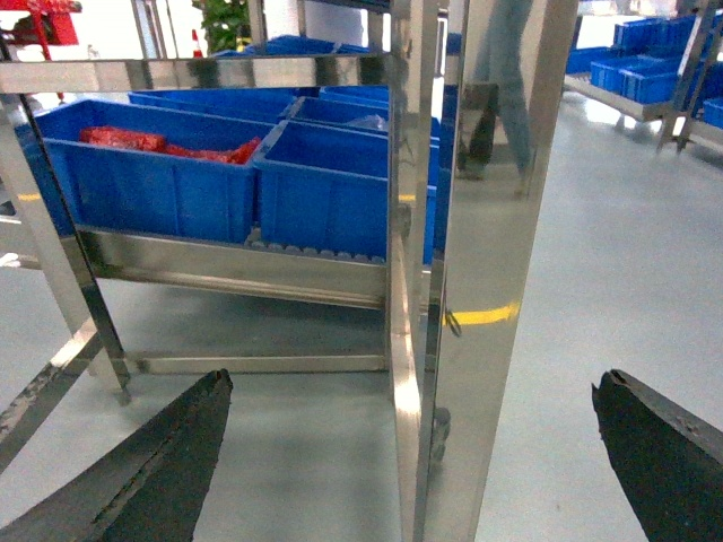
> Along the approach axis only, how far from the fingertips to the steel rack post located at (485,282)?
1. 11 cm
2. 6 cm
1
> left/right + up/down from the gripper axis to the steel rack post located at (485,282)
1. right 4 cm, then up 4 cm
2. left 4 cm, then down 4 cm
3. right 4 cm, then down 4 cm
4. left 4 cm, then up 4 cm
3
